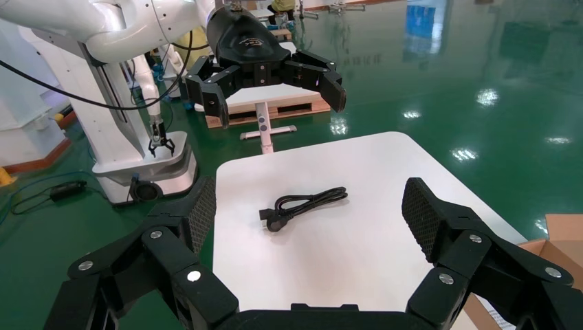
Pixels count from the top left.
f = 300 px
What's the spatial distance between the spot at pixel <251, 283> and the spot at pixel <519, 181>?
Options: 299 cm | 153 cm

153 cm

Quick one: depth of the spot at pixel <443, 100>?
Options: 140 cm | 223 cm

223 cm

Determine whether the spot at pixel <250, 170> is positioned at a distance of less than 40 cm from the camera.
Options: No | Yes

No

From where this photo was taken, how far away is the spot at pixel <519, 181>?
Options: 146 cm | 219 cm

146 cm

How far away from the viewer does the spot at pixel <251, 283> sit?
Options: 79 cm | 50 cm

50 cm

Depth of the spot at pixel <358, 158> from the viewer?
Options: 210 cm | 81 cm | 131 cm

81 cm

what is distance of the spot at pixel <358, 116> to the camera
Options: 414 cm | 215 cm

215 cm

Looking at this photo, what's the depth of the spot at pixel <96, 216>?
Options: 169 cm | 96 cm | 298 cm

169 cm

